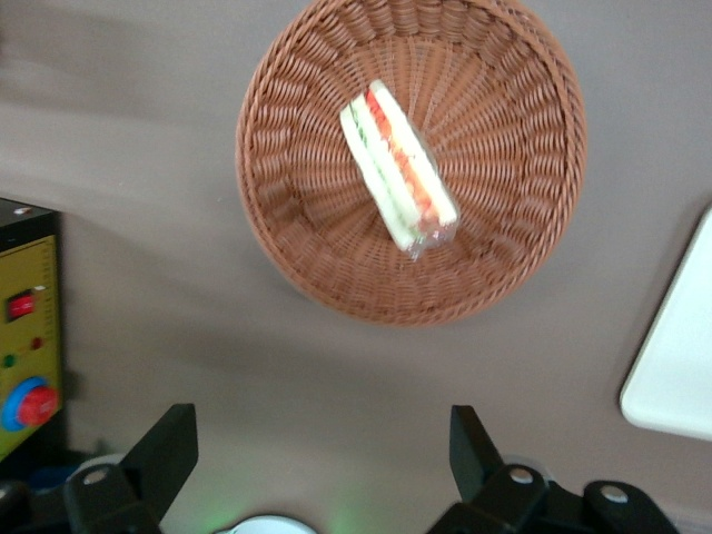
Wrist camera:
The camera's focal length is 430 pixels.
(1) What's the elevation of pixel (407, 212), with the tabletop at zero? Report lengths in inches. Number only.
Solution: 5
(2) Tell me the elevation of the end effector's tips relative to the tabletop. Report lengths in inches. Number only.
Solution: 12
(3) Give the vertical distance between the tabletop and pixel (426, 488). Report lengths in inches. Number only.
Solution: 0
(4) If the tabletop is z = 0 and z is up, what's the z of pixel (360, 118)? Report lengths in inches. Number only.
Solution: 2
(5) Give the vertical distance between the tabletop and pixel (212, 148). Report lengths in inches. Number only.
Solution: 0
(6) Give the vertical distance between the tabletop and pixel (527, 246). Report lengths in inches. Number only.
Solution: 2
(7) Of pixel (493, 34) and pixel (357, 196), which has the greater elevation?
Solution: pixel (493, 34)
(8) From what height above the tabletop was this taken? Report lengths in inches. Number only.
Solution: 17
